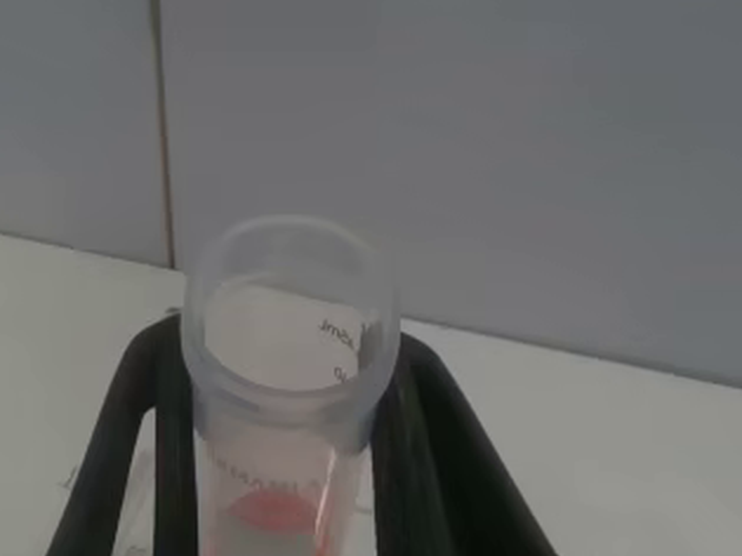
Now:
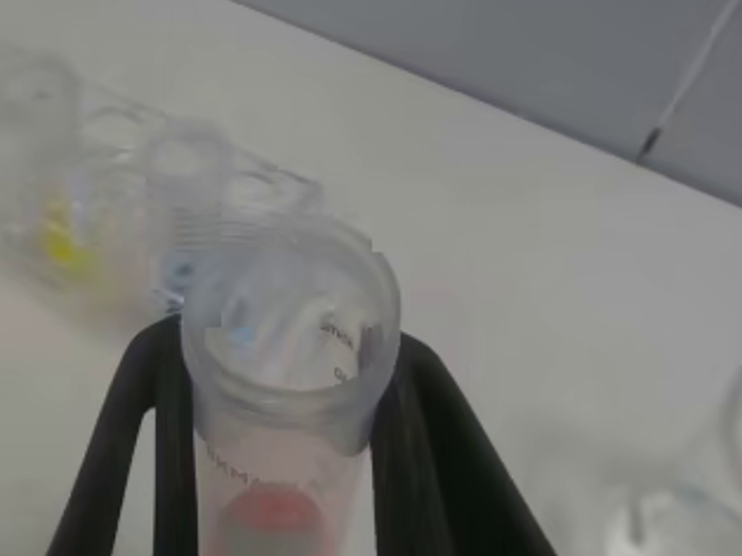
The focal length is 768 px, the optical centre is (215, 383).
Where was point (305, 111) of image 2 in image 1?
[573, 446]
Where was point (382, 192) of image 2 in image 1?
out of view
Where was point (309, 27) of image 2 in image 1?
[501, 331]
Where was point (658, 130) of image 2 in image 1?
out of view
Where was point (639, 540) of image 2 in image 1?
out of view
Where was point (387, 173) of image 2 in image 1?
[733, 514]
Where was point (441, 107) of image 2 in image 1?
[716, 406]
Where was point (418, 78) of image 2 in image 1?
[662, 374]
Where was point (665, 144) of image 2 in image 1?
out of view
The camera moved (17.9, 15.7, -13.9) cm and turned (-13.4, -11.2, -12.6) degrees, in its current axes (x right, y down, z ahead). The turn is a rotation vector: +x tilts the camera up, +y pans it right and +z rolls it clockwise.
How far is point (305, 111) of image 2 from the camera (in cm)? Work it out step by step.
In image 1: (573, 446)
Lens distortion: small
With the camera's turn undone = (573, 446) rotated by (13.4, 11.2, 12.6) degrees = (768, 367)
Shift in x = 768 − 305 = 463 px
Pixels from centre = 768 − 215 = 553 px
Depth = (focal length × move right − pixels from centre × move ahead) ÷ shift = (768 × 17.9 − 553 × (-13.9)) ÷ 463 = (13747.2 − (-7686.7)) ÷ 463 = 21433.9 ÷ 463 = 46.3 cm
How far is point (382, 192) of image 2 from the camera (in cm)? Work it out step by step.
In image 1: out of view, so can't triangulate
Depth by eye ≈ 42.3 cm
